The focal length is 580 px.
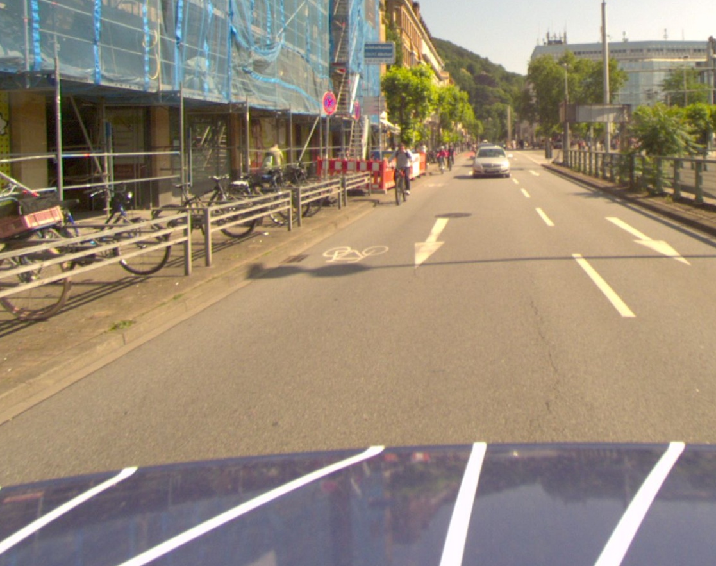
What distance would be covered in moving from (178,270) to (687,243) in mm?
8185

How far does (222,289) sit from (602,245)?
237 inches

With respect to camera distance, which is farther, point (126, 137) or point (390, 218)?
point (126, 137)

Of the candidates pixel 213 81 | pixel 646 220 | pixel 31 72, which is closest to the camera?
pixel 31 72

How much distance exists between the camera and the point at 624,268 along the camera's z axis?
25.3 feet

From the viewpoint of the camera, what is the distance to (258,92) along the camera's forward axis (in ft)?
52.0

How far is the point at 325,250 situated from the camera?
10.4 metres

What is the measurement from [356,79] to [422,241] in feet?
59.2

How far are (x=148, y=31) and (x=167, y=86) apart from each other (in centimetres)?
243

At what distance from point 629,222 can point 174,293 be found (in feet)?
30.8

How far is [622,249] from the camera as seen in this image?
9.10 metres

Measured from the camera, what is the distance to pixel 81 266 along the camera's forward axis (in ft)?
20.3

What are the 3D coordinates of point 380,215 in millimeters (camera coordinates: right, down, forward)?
(645, -1659, 14818)

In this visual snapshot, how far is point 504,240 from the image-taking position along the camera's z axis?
33.8 ft

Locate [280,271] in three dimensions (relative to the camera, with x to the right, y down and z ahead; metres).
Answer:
(-1.02, -0.20, 8.98)

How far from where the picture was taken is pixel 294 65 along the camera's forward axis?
18.2 meters

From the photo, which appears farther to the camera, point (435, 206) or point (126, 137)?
point (435, 206)

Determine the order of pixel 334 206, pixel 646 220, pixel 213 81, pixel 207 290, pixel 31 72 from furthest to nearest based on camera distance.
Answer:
pixel 334 206 > pixel 213 81 > pixel 646 220 > pixel 31 72 > pixel 207 290

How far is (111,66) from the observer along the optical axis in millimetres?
10141

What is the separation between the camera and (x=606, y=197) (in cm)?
1779

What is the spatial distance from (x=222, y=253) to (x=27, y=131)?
456 cm

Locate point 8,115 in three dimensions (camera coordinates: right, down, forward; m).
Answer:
(-5.85, -2.96, 11.12)

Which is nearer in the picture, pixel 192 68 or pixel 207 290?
pixel 207 290
